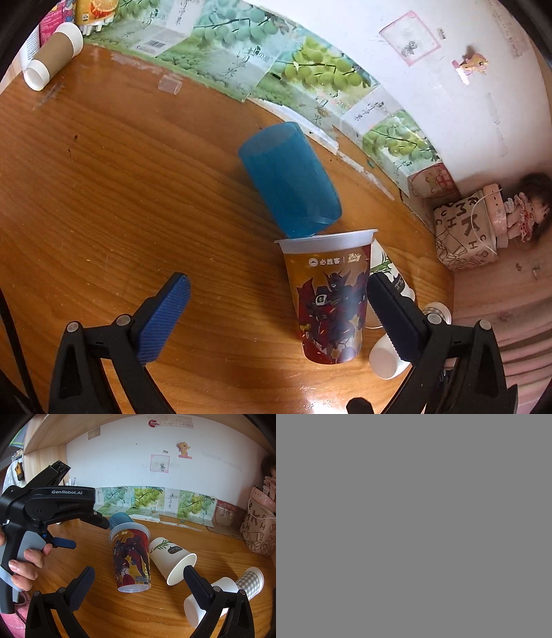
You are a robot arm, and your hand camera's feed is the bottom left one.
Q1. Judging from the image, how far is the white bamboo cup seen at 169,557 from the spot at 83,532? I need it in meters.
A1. 0.305 meters

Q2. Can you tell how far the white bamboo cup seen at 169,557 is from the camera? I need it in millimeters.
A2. 171 millimeters

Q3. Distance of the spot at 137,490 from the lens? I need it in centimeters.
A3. 42.6 centimeters

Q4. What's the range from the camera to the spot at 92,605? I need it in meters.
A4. 0.153 meters

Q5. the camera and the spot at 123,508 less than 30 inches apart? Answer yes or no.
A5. yes

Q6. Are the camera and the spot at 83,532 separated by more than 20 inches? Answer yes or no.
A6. no

